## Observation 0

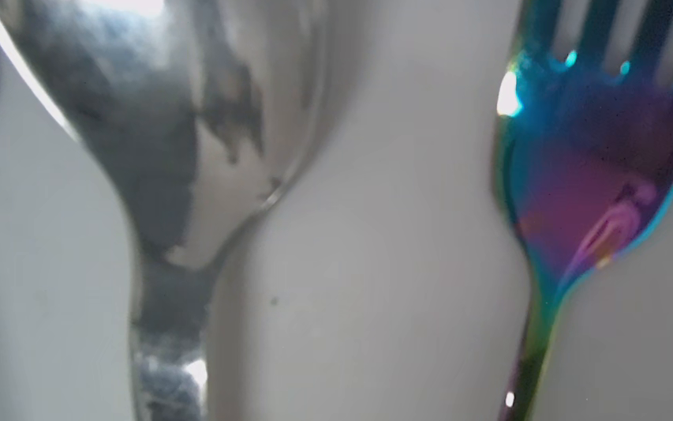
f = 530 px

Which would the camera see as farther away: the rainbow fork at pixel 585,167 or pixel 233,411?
Of the rainbow fork at pixel 585,167 and pixel 233,411, the more remote from the camera is pixel 233,411.
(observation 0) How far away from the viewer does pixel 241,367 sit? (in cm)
The distance between the lens and pixel 241,367 is 8.4 cm.
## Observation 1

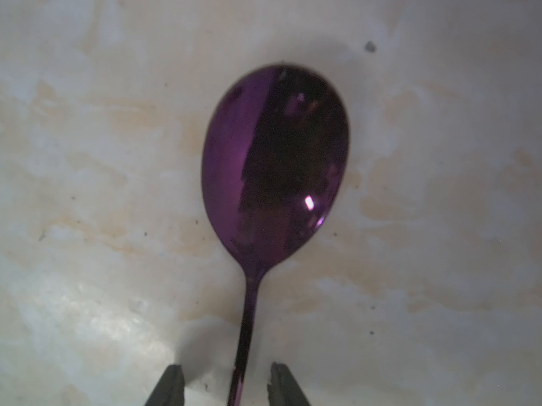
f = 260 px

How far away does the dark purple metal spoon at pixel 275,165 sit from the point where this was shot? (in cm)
The camera sees the dark purple metal spoon at pixel 275,165 at a depth of 7.5 cm.
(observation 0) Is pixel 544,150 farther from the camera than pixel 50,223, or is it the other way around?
Of pixel 544,150 and pixel 50,223, the one with the larger depth is pixel 50,223.
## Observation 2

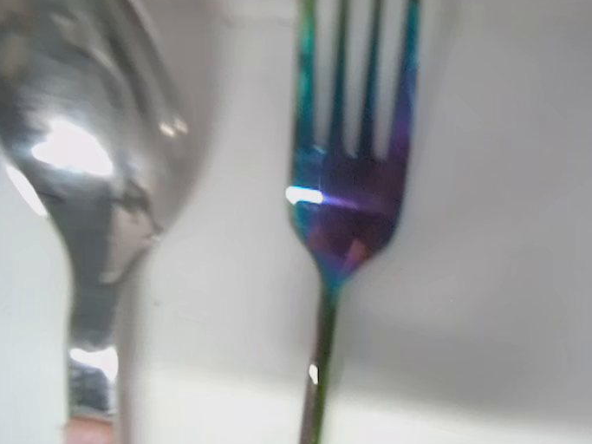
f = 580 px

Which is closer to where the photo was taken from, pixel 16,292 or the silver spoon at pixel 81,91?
Of pixel 16,292 and the silver spoon at pixel 81,91, the lower depth value goes to the silver spoon at pixel 81,91.
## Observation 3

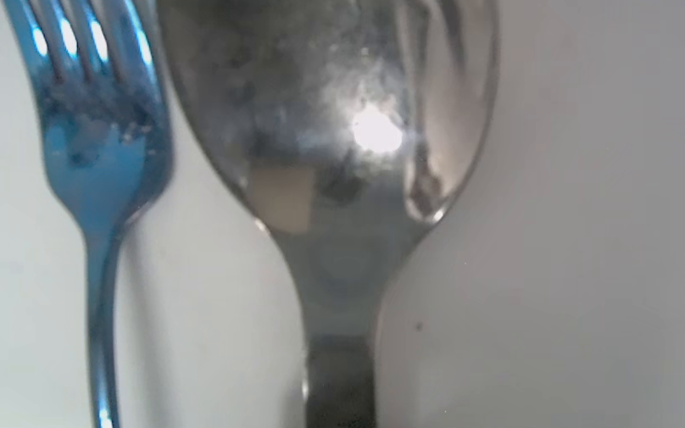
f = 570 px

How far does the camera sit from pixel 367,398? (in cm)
Pixel 367,398 has a depth from the camera of 8.3 cm.
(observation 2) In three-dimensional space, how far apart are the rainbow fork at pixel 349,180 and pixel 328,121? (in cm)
The vector from the rainbow fork at pixel 349,180 to pixel 328,121 has a length of 1.1 cm.
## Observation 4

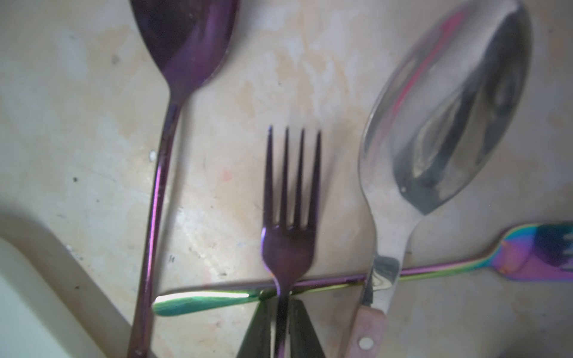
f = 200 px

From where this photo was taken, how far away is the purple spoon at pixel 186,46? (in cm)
Along the camera's viewing axis, the purple spoon at pixel 186,46 is 7.3 cm out.
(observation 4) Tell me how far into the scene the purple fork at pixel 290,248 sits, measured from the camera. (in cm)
The camera sees the purple fork at pixel 290,248 at a depth of 8.4 cm.
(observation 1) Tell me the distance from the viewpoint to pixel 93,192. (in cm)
Looking through the camera, pixel 93,192 is about 7.8 cm away.
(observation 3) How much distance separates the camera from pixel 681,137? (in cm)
Along the camera's viewing axis, pixel 681,137 is 7.0 cm out.
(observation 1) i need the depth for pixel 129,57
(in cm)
The depth of pixel 129,57 is 7.5 cm.
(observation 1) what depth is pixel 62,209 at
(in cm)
Pixel 62,209 is at a depth of 7.7 cm.
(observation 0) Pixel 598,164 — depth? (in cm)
The range from the camera to pixel 598,164 is 5.7 cm.
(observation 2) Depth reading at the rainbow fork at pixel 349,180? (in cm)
From where the picture was taken, the rainbow fork at pixel 349,180 is about 10.9 cm away.
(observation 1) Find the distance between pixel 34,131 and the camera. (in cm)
Judging by eye, pixel 34,131 is 7.3 cm from the camera.
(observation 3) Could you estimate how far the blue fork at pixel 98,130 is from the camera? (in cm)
The blue fork at pixel 98,130 sits 8.2 cm from the camera.
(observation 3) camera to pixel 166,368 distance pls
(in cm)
The range from the camera to pixel 166,368 is 10.1 cm.
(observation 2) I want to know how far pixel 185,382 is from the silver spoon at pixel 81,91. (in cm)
The direct distance between pixel 185,382 and the silver spoon at pixel 81,91 works out to 6.0 cm.
